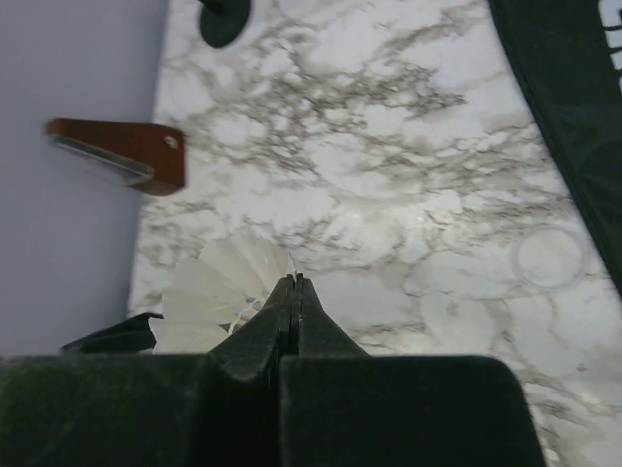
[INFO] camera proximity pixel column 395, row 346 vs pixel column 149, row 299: pixel column 395, row 346
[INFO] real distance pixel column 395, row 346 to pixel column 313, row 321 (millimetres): 396
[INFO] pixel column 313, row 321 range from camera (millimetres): 100
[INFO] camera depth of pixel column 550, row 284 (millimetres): 392
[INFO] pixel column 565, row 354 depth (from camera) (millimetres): 380
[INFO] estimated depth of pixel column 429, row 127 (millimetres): 466
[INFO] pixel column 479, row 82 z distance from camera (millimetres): 441
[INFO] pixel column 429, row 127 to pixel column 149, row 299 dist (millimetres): 542
